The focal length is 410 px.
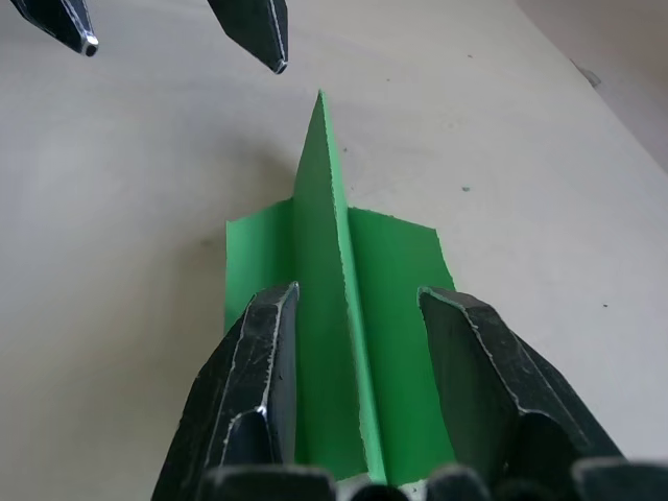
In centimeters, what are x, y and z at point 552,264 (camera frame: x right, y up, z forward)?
(9.7, -0.8, 18.1)

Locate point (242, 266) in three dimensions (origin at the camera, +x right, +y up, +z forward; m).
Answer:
(-0.031, -0.006, 0.137)

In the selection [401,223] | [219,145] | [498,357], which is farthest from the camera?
[219,145]

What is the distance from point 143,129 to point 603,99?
0.29 m

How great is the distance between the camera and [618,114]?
27.3 centimetres

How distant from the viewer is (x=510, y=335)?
73 millimetres

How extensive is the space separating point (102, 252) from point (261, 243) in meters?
0.06

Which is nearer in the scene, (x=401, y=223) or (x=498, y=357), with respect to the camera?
(x=498, y=357)

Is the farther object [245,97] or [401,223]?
[245,97]

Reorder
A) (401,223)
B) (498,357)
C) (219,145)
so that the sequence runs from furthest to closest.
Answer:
(219,145)
(401,223)
(498,357)

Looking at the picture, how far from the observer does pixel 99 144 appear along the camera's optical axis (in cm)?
16.0

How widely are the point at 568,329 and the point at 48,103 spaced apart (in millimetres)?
225

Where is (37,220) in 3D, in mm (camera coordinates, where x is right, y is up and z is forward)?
(-103, 9, 140)

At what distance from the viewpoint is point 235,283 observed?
133mm

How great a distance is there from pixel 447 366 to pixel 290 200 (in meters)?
0.09

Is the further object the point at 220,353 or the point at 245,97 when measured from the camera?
the point at 245,97

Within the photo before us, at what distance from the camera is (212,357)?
0.07m

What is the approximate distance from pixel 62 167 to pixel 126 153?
0.02m

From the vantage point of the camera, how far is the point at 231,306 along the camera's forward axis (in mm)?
130

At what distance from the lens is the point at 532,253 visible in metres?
0.18

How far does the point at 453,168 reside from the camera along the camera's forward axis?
0.20 m

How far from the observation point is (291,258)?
0.14 meters

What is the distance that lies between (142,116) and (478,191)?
15.6 centimetres
